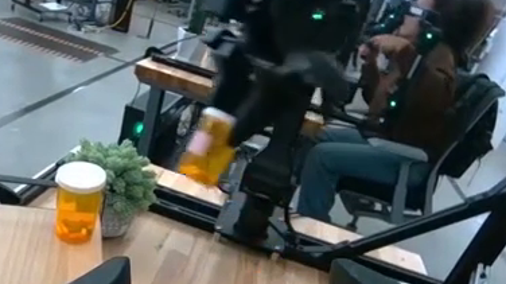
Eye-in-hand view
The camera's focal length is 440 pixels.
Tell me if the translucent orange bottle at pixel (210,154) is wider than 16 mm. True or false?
true

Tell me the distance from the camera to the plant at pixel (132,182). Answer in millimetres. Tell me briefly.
The depth of the plant at pixel (132,182) is 641 mm.

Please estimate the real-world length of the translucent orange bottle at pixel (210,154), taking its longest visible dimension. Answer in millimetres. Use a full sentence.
Physically, the translucent orange bottle at pixel (210,154) is about 63 mm in length.

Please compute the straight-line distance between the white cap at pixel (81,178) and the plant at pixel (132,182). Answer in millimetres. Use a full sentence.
The straight-line distance between the white cap at pixel (81,178) and the plant at pixel (132,182) is 235 mm.

